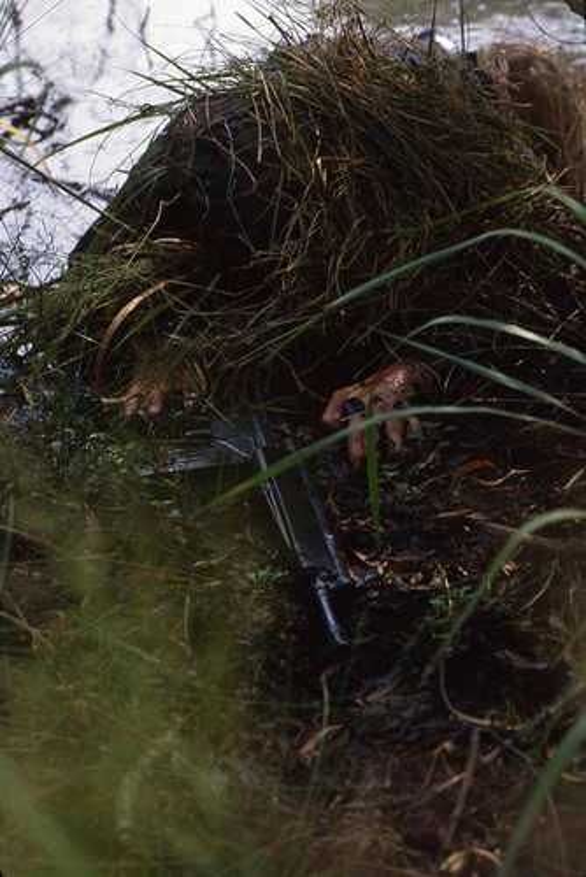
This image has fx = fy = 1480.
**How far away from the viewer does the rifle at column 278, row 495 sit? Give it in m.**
2.285m

